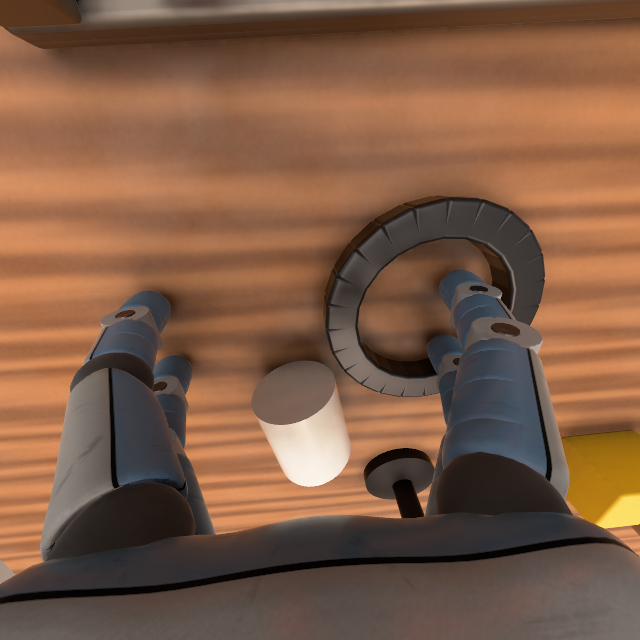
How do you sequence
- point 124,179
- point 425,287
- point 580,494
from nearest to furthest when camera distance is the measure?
point 124,179 < point 425,287 < point 580,494

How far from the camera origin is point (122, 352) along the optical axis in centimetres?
7.8

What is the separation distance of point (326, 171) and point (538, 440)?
109mm

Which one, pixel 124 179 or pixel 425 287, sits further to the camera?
pixel 425 287

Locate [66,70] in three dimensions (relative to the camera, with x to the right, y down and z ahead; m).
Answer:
(-0.086, -0.085, 0.087)

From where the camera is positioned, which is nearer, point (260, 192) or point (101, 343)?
point (101, 343)

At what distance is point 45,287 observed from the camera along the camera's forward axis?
0.121 meters

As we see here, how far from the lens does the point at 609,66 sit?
97mm

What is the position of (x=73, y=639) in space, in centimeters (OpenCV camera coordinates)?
(-2.2, 2.9, 2.3)

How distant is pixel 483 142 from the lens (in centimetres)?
10.5

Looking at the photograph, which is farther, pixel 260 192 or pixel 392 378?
pixel 392 378

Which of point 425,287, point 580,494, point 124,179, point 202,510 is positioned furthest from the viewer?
point 580,494

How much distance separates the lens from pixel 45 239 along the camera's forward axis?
111 millimetres

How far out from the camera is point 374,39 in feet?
0.291

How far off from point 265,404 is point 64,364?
0.381 feet

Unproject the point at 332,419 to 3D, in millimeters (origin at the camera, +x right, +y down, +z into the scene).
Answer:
(6, 48, 125)

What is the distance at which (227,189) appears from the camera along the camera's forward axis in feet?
0.352

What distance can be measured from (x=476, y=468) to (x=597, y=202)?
15.3 centimetres

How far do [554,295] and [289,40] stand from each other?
0.171 metres

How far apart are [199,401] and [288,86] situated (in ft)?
0.540

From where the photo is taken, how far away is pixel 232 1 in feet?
0.239

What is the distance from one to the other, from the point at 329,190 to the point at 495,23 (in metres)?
0.074

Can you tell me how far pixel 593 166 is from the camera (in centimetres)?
11.3
